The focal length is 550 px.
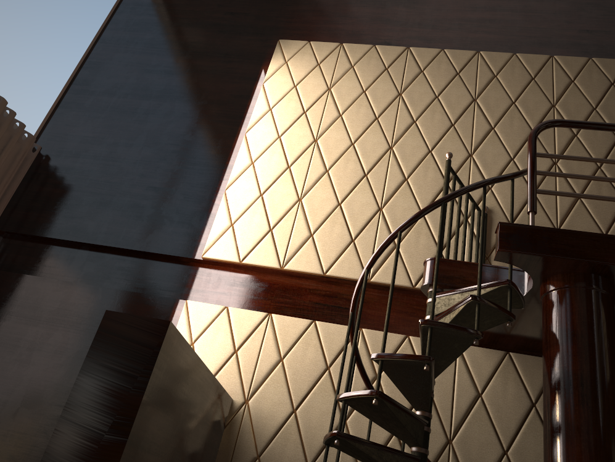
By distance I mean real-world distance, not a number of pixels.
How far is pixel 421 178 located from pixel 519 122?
0.94 metres

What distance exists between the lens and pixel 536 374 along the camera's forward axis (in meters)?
3.24

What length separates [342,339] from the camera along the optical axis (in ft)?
11.4

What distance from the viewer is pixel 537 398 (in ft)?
10.4

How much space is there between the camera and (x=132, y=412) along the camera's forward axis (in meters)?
2.12

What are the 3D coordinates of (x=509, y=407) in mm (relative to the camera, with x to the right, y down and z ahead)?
(1165, 1014, 3158)

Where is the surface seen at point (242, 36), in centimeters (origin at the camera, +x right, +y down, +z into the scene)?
(-63, -185, 522)

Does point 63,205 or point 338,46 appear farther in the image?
point 338,46

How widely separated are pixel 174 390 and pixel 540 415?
6.80ft

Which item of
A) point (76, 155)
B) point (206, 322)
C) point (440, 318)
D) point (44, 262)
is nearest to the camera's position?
point (440, 318)

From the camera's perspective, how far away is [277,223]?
401cm

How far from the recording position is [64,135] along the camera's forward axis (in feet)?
15.6

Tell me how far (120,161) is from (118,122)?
0.45m

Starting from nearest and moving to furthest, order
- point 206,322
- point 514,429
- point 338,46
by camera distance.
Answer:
point 514,429
point 206,322
point 338,46

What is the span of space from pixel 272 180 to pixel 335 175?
1.59ft

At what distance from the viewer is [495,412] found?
10.3 ft

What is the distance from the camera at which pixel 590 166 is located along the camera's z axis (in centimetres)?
399

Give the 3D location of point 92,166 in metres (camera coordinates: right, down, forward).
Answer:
(-1.78, -0.53, 4.52)

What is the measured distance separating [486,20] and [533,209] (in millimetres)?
2999

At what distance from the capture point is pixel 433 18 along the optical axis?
5081 millimetres

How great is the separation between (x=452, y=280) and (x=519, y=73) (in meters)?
2.46

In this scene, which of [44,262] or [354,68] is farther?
[354,68]

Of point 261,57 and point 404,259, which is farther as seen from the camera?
point 261,57
